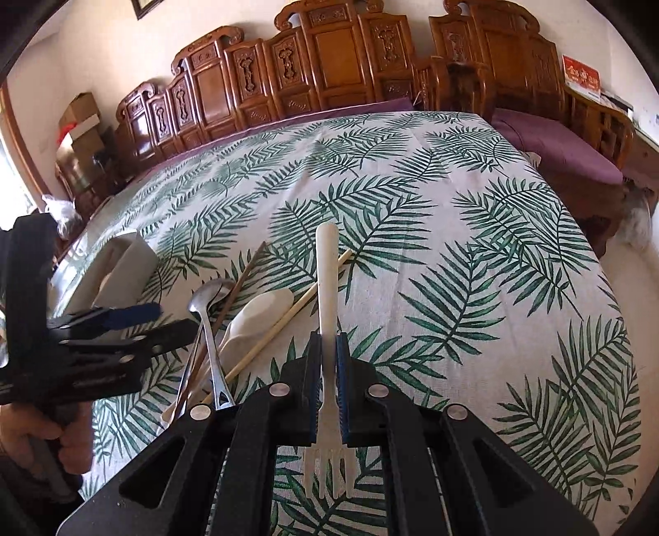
**Question:** Estimate depth: the white plastic fork located at (328, 289). (in cm) Number only.
**Answer:** 12.8

**Question:** Say whether point (265, 113) sits closer to the lens than point (304, 220) does.
**Answer:** no

**Question:** does the camera sit more than 9.8 centimeters from point (525, 340)
**Answer:** yes

**Question:** Need to know if point (251, 75) is further from the camera than point (517, 141).
**Answer:** yes

**Question:** Which of the two, point (232, 341) or point (350, 71), is further from the camera?
**Answer:** point (350, 71)

